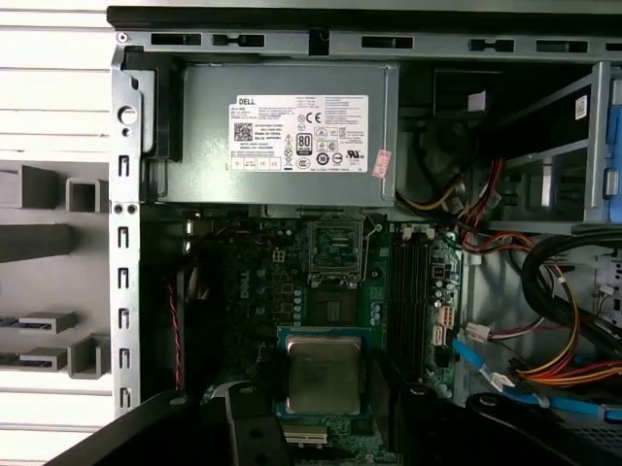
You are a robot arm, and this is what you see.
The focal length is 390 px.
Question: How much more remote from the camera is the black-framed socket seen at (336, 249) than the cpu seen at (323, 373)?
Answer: 0.208 meters.

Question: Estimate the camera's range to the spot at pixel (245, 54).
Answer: 0.207 meters.

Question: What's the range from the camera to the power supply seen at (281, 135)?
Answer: 0.217 meters.

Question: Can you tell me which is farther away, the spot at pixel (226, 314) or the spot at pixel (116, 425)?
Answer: The spot at pixel (226, 314).

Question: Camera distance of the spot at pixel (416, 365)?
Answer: 0.364 meters.

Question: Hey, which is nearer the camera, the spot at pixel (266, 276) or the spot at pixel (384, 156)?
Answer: The spot at pixel (384, 156).

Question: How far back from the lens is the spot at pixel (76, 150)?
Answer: 0.380 meters.

